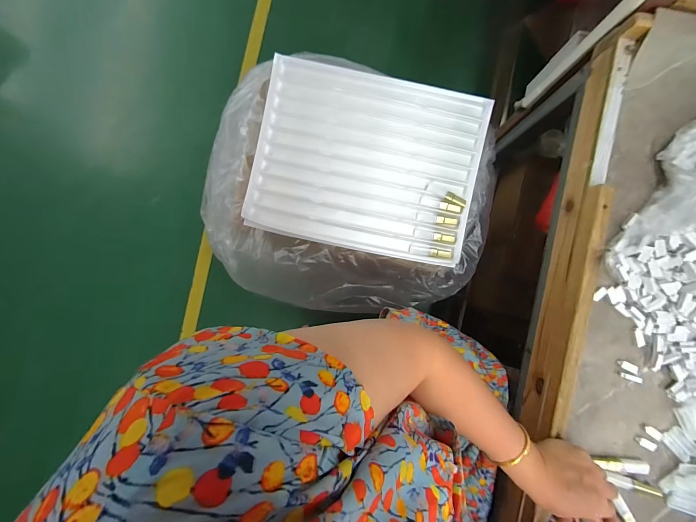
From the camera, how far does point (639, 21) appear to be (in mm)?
417

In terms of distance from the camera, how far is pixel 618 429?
42.2cm

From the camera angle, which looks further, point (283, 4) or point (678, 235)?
point (283, 4)

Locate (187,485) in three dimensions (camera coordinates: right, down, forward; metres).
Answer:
(-0.056, 0.078, 0.111)

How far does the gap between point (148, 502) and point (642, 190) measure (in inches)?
23.08

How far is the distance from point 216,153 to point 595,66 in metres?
0.675

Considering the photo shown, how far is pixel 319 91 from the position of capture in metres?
0.604

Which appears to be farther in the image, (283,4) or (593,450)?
(283,4)

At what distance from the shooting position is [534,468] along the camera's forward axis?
0.369 m

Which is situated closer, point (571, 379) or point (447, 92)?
point (571, 379)

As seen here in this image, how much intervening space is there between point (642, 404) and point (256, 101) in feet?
2.612

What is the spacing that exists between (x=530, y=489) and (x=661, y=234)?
0.348 meters

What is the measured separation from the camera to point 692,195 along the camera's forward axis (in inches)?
13.41

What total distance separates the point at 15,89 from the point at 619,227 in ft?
5.895

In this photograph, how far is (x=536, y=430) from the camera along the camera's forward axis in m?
0.428

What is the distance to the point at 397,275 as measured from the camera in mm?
652

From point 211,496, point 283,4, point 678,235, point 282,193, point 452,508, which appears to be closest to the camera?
point 211,496

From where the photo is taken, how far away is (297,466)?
0.140 metres

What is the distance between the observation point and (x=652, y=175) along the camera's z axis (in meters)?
0.424

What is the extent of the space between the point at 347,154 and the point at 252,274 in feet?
0.980

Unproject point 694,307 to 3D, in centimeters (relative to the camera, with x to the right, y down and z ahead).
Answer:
(42.9, 5.8, 39.0)

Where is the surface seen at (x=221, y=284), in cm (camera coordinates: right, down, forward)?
(-43.2, 8.0, 110.1)

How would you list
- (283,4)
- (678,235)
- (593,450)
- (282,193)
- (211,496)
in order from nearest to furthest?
(211,496), (678,235), (593,450), (282,193), (283,4)
